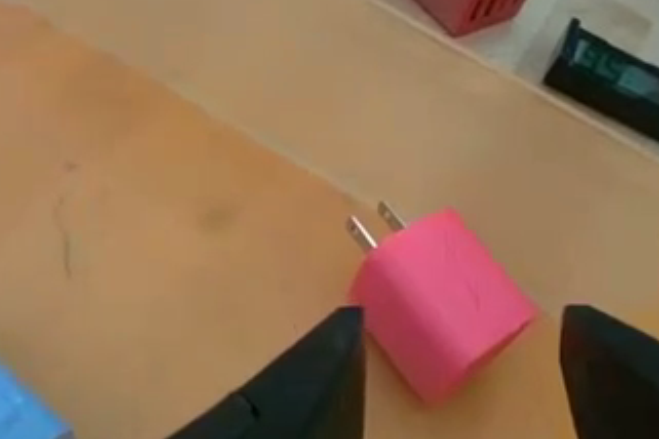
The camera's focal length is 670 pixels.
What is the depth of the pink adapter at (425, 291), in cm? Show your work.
Physical span ≈ 4.1 cm
Edge pixels: (382, 239), (484, 362)
Apparent span = √((484 − 382)² + (362 − 239)²) = 160 px
Distance = focal length × physical span ÷ apparent span = 670 × 4.1 ÷ 160 = 17.2 cm
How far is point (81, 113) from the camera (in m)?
0.212
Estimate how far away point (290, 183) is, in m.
0.220
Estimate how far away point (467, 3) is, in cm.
27.9
